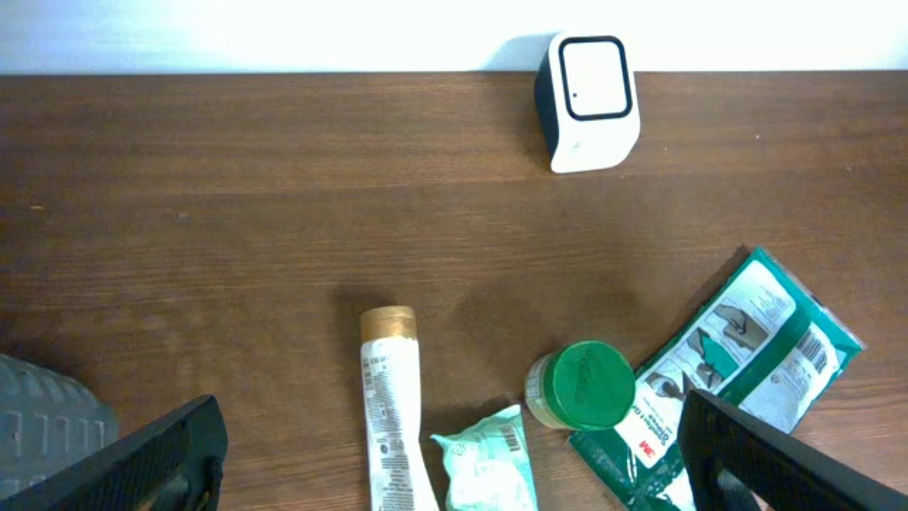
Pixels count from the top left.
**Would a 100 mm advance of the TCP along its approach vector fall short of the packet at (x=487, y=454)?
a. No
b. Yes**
b

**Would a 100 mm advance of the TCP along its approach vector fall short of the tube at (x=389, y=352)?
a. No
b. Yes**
b

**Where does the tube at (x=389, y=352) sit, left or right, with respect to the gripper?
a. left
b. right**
a

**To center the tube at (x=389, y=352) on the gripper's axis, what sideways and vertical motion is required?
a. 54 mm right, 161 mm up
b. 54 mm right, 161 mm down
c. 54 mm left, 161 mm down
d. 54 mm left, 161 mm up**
c

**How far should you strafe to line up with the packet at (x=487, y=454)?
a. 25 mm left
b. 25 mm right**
b

